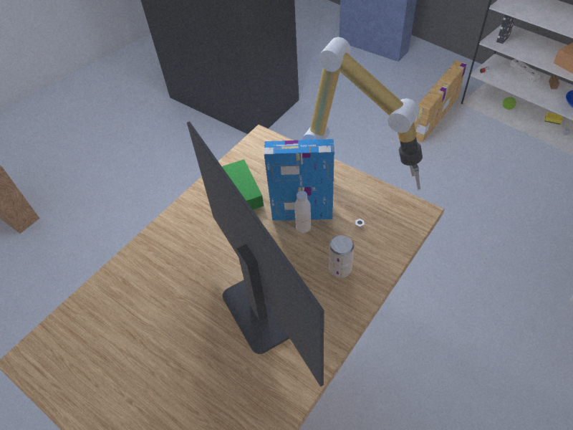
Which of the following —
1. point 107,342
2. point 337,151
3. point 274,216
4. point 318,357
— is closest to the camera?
point 318,357

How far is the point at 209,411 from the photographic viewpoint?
3.815ft

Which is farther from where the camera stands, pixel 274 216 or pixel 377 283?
pixel 274 216

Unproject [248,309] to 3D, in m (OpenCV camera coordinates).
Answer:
(-0.102, 0.258, 1.316)

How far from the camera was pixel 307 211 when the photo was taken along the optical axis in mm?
1408

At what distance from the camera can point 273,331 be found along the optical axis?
1273 millimetres

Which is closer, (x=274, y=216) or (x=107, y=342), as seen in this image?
(x=107, y=342)

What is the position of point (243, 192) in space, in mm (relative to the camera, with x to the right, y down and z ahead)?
(-134, -71, 1529)

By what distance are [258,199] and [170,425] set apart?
0.690 meters

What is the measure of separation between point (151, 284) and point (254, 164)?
54.5 cm

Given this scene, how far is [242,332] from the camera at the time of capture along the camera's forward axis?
50.28 inches

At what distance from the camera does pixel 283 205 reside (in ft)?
4.786

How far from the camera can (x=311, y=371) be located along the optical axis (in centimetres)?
109.3

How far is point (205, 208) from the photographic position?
1.566 m

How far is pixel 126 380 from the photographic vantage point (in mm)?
1223

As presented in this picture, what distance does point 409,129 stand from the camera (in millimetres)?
1241

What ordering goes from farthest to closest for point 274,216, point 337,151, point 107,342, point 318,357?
point 337,151 → point 274,216 → point 107,342 → point 318,357

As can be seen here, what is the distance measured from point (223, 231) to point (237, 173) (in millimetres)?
299

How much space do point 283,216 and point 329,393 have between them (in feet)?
2.856

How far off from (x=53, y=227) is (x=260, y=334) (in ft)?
5.872

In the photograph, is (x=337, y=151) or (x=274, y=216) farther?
(x=337, y=151)

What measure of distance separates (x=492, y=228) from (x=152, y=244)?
172.0cm

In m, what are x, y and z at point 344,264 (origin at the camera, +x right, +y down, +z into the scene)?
(0.158, 0.133, 1.316)
